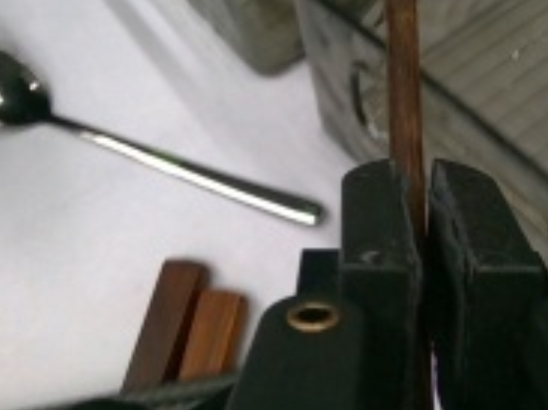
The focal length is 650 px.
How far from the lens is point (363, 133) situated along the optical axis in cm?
21.6

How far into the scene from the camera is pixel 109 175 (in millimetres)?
265

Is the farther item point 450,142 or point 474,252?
point 450,142

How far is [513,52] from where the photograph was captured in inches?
10.06

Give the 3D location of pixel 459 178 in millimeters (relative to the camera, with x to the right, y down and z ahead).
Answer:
(27, -4, 91)

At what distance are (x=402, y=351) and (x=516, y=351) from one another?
0.042 ft

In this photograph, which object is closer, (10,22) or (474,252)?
(474,252)

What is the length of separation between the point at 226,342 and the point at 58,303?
6.9 centimetres

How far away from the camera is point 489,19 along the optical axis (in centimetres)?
26.8

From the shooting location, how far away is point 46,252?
251 mm

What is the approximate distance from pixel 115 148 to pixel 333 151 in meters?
0.090

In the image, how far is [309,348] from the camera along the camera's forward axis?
6.5cm

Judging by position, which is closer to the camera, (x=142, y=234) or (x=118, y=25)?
(x=142, y=234)

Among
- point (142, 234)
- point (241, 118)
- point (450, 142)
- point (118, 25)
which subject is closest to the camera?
point (450, 142)

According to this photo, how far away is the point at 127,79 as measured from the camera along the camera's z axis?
0.961ft

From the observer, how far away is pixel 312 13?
19.1 centimetres

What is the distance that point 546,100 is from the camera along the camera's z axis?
0.240 metres

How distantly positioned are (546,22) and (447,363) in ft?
0.745

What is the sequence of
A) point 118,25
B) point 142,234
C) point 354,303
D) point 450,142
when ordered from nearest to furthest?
point 354,303 → point 450,142 → point 142,234 → point 118,25

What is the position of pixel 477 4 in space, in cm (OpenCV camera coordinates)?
(8.7, -8.6, 26.6)

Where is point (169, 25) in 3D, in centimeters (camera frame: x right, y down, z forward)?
(-4.8, -8.4, 30.7)

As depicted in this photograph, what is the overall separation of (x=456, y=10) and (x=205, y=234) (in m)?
0.138
